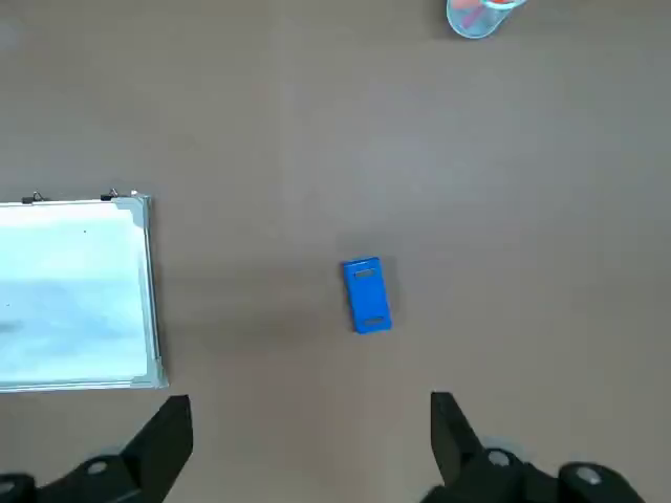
Input: Can you tell whether the small bright blue eraser block at [364, 280] is broader than 30 millimeters? Reply YES or NO.
Output: YES
Input: The small bright blue eraser block at [364, 280] length, in mm?
Output: 109 millimeters
Input: The small bright blue eraser block at [364, 280] is how far from the camera, in mm?
Output: 590 millimeters
